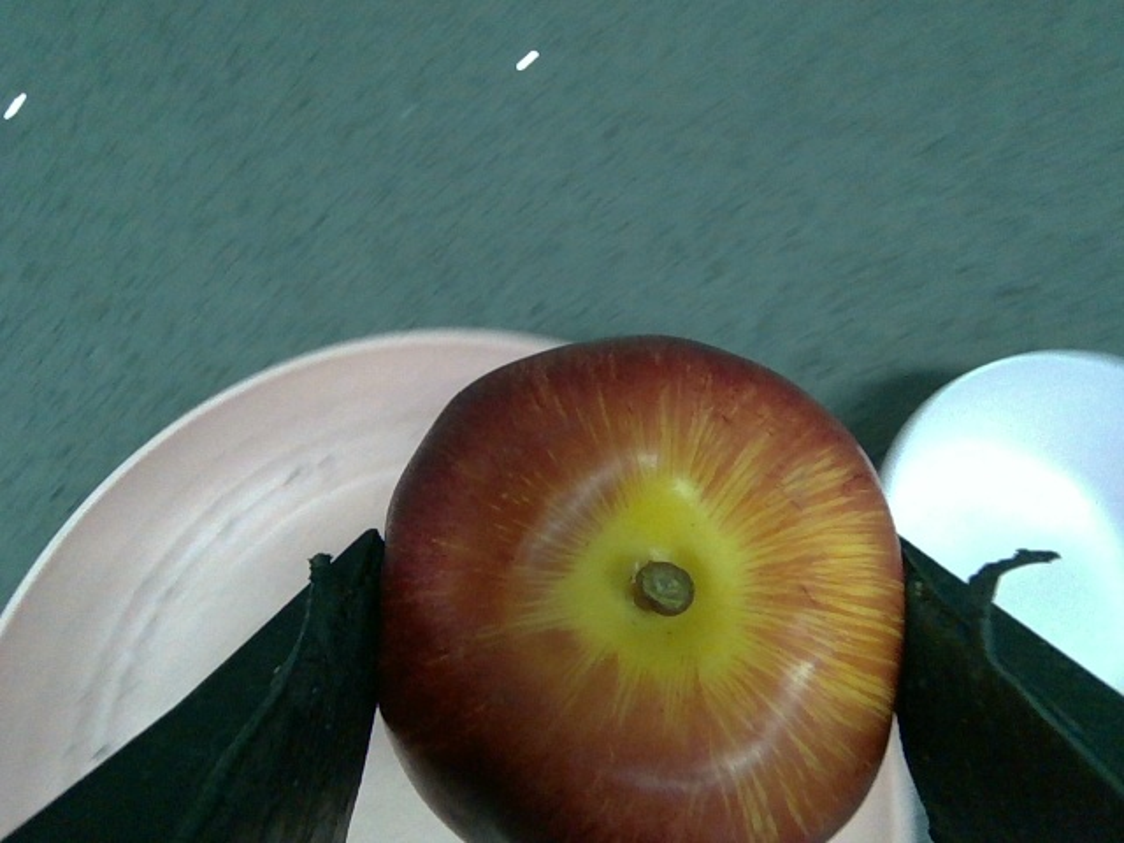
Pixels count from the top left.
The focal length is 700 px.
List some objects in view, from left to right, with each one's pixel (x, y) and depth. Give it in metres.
1. pink plate: [199, 538]; 0.183 m
2. white cup: [1026, 450]; 0.212 m

